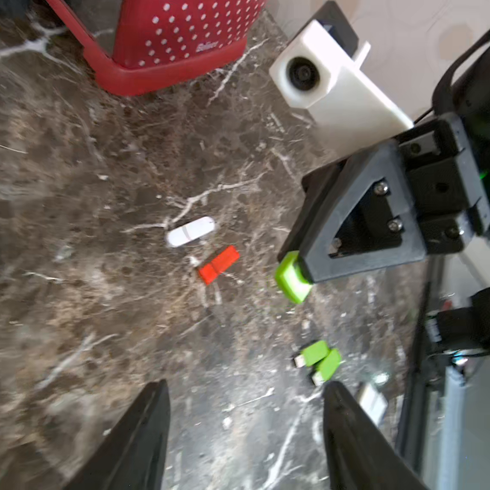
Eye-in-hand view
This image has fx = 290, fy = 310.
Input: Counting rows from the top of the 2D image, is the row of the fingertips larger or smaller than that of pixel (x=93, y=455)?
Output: smaller
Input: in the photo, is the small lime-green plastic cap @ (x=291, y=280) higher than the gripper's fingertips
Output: yes
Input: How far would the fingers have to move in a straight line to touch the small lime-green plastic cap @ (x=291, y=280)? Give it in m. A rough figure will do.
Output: 0.06
